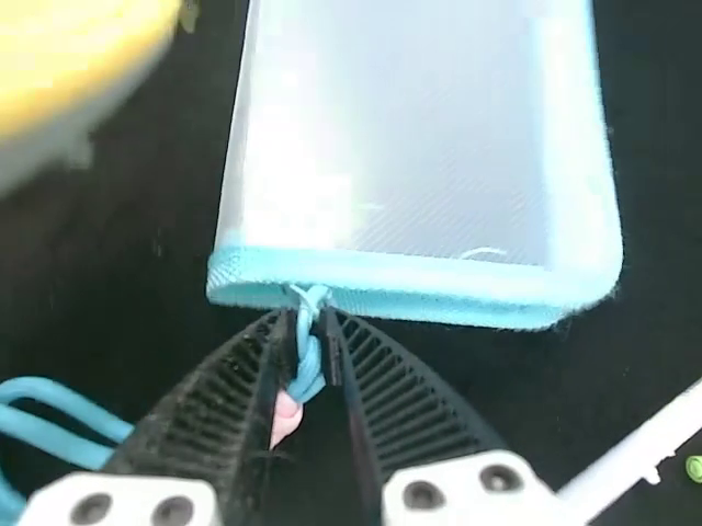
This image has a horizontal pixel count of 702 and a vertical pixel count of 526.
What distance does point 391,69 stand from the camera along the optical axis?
0.196 metres

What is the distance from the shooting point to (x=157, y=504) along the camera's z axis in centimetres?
7.0

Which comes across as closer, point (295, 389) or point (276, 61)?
point (295, 389)

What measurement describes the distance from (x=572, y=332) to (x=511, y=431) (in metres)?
0.045

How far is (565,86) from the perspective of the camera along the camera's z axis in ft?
0.667

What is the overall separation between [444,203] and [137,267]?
0.115 m

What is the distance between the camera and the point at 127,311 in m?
0.173

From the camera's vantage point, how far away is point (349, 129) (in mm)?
190

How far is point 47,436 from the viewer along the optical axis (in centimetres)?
15.7

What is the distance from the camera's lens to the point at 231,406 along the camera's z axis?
0.302 feet

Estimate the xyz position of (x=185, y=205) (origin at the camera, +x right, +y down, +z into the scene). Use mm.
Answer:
(-58, -20, 181)

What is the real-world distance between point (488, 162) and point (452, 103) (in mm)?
28

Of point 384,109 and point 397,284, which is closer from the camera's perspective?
point 397,284

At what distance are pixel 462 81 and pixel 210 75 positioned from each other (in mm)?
99

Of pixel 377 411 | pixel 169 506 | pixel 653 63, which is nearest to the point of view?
pixel 169 506

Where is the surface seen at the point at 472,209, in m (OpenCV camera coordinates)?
(0.049, -0.019, 0.192)

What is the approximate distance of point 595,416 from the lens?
18.9cm

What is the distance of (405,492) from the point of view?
74mm

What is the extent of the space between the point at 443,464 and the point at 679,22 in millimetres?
242

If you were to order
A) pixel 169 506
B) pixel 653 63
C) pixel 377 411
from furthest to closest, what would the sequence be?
pixel 653 63 > pixel 377 411 > pixel 169 506

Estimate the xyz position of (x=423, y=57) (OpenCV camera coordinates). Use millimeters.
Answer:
(31, -80, 198)

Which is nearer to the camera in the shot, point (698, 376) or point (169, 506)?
point (169, 506)

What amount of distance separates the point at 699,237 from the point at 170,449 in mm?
219
